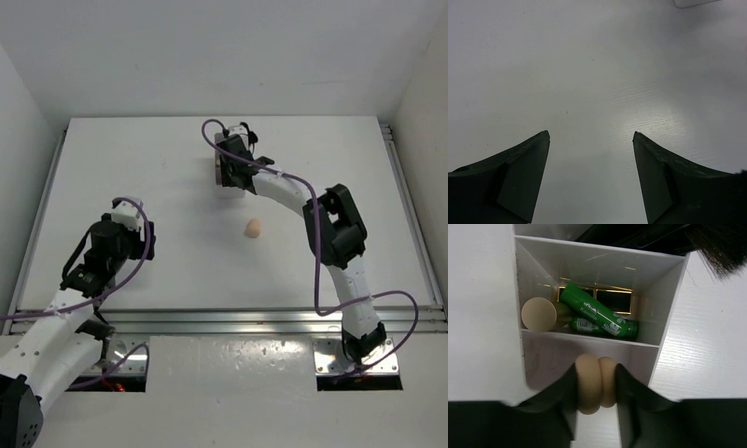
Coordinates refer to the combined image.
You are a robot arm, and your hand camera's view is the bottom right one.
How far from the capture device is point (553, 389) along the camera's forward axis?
3.61 inches

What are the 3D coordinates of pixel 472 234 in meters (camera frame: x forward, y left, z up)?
(0.219, 0.142, 0.115)

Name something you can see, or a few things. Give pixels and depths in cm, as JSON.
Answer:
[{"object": "white three-compartment box", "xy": [669, 307], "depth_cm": 11.8}, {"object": "black-gold lipstick", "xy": [609, 298], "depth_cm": 19.4}, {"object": "rose-gold tube", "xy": [541, 313], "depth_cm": 11.2}]

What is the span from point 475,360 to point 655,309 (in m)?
0.204

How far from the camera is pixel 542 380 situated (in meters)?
0.165

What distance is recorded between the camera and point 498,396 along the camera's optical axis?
0.220 m

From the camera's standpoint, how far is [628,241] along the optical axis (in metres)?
0.114

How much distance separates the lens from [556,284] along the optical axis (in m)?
0.191

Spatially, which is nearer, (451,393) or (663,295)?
(663,295)

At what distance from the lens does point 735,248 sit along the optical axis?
2.83 inches

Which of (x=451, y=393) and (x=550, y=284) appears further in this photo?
(x=451, y=393)

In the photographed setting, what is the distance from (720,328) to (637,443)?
0.672 feet

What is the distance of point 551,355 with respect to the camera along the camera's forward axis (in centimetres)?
20.8

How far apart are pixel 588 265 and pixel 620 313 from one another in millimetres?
72

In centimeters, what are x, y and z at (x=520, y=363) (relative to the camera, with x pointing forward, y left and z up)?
(21.9, 8.8, -3.2)

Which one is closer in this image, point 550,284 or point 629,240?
point 629,240

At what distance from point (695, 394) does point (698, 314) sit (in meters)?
0.091

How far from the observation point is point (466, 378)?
0.722 ft
